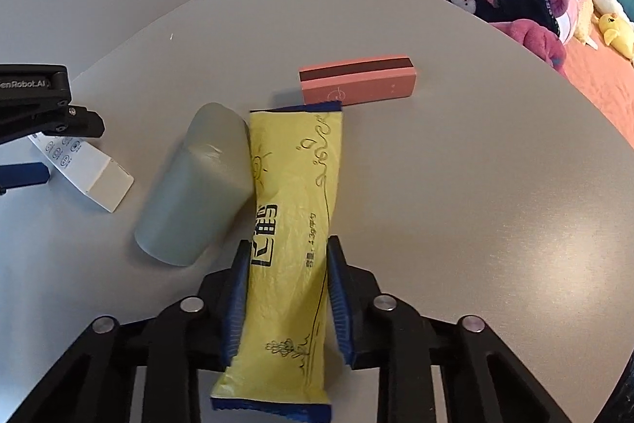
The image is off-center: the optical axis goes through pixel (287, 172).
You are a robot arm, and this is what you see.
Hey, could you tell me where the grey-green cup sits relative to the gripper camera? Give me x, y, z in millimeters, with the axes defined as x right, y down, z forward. (-34, 7, 106)
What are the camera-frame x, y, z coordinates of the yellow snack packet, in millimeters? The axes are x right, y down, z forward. (2, 5, 121)
